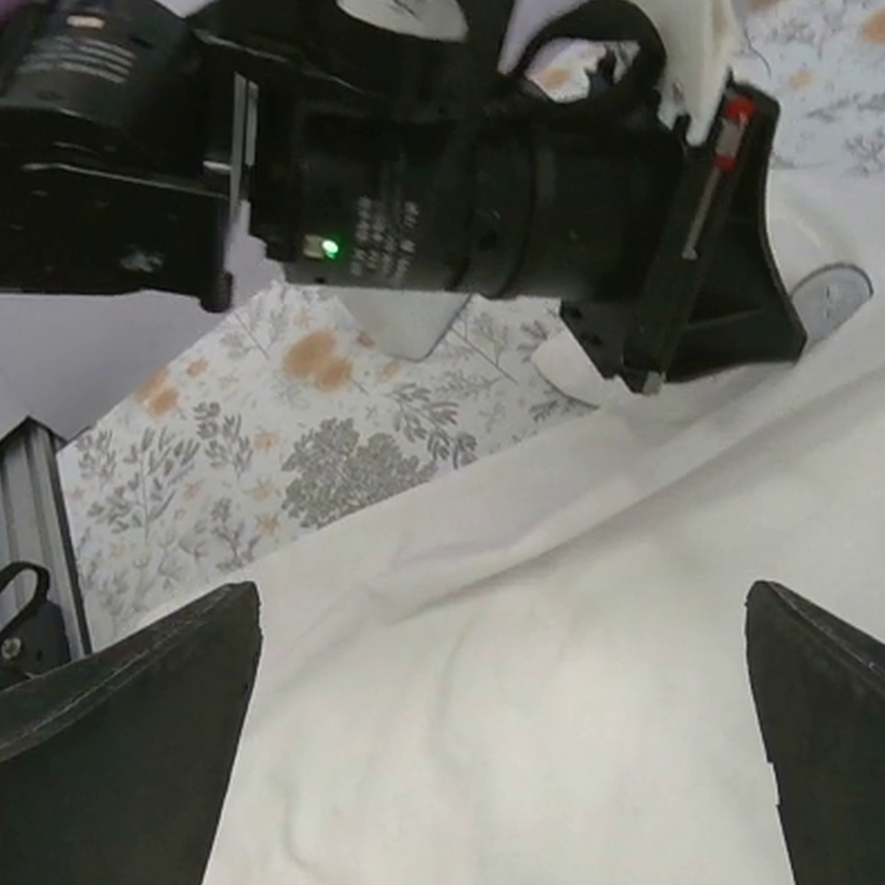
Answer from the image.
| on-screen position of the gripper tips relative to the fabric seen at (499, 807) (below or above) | above |
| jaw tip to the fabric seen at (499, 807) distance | 11 inches |
